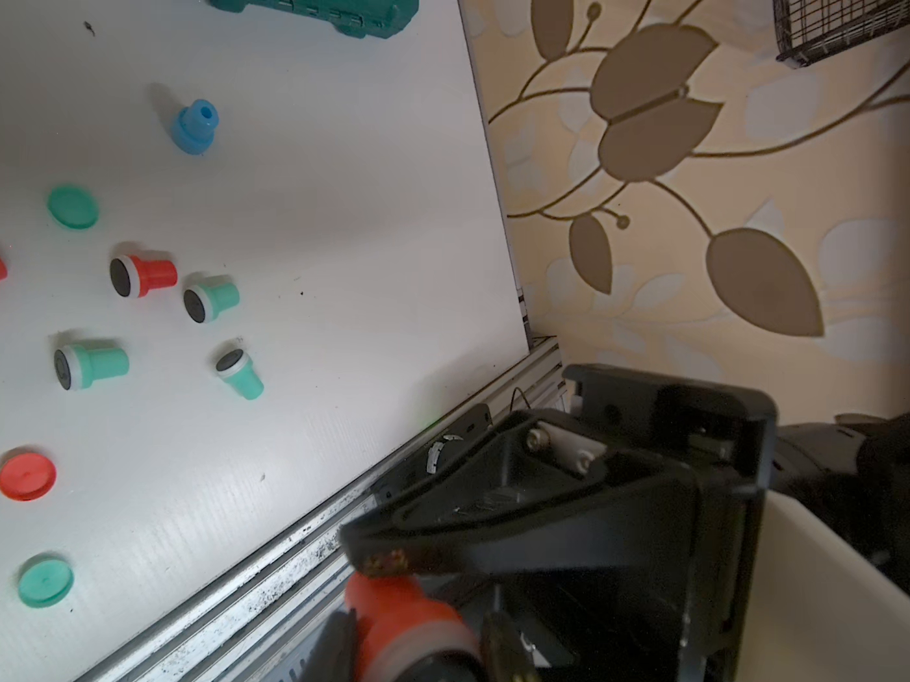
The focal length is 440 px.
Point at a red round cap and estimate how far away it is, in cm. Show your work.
Position in the image: (28, 472)
Edges: (26, 452), (26, 500)
Apparent span = 500 - 452 = 48 px
Real span ~ 2.7 cm
Distance from the camera = focal length * real span / apparent span = 440 * 2.7 / 48 = 24.8 cm
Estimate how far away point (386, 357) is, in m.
0.455
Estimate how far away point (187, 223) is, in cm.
32.2
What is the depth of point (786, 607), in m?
0.110
